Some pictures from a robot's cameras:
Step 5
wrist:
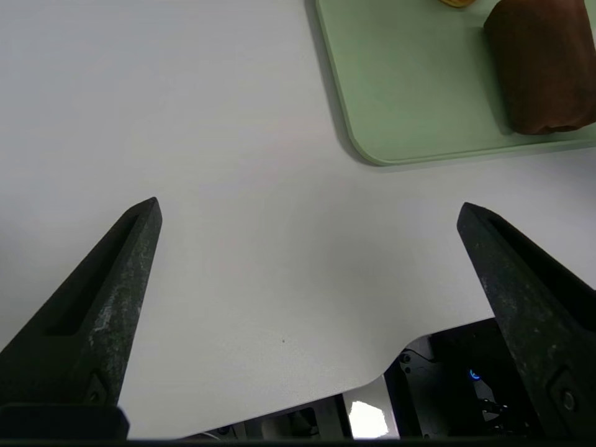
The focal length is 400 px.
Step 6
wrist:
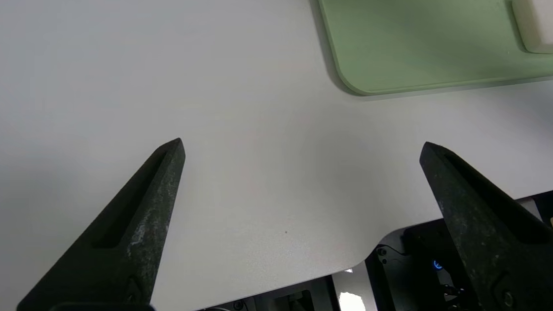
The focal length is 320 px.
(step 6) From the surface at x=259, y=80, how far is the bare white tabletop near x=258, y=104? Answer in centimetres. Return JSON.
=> {"result_cm": 2.7}
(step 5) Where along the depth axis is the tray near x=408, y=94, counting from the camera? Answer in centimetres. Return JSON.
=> {"result_cm": 37.8}
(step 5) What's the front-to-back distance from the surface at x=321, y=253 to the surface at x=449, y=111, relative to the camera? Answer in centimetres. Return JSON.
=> {"result_cm": 6.8}
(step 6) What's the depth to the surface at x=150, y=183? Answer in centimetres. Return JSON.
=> {"result_cm": 9.6}
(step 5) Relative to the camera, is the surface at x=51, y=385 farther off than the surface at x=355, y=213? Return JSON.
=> {"result": false}
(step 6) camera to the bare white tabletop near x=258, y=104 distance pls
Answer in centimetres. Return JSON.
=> {"result_cm": 31.9}
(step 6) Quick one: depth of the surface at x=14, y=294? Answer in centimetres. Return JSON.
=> {"result_cm": 23.6}
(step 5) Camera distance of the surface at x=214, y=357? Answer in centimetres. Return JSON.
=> {"result_cm": 27.8}
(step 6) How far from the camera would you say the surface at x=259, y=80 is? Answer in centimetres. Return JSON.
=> {"result_cm": 32.6}
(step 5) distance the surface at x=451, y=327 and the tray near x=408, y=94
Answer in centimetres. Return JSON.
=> {"result_cm": 21.2}
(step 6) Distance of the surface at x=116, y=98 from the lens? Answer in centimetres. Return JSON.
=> {"result_cm": 29.0}
